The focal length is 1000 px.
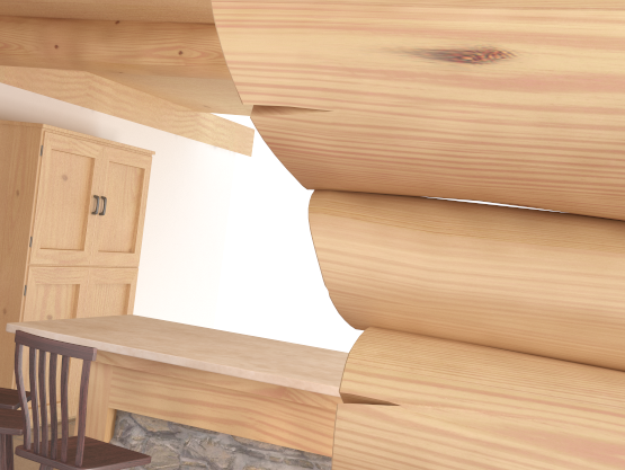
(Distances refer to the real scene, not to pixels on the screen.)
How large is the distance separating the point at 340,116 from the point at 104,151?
631 centimetres

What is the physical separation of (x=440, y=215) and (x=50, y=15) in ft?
15.6

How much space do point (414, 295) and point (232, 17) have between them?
79cm

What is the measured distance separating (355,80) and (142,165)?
22.7 feet

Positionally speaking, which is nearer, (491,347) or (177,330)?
(491,347)

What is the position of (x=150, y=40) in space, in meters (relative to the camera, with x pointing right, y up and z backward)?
(-1.02, 1.23, -6.28)

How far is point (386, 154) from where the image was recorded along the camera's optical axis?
7.56 feet

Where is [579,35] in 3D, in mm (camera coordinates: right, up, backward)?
(545, 409, -2146)

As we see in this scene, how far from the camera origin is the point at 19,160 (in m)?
7.53

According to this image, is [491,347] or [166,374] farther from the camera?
[166,374]

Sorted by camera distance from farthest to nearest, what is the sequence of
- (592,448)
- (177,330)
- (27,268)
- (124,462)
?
1. (27,268)
2. (177,330)
3. (124,462)
4. (592,448)

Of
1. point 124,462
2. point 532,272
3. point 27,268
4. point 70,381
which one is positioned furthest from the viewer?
point 70,381

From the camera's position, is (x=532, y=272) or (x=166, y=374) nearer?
(x=532, y=272)

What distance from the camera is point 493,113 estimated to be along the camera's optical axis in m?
2.19

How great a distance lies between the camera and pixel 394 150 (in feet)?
7.52

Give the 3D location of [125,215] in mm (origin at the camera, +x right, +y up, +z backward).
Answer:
(-1681, 175, -8896)

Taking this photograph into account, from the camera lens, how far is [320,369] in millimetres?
4359

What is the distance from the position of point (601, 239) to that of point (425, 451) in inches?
24.1

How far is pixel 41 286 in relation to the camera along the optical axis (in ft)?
25.4

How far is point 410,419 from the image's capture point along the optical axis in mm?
2227

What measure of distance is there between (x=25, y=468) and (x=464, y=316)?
5032 mm

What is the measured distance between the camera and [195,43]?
617 centimetres

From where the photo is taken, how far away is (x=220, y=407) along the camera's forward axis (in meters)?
4.22
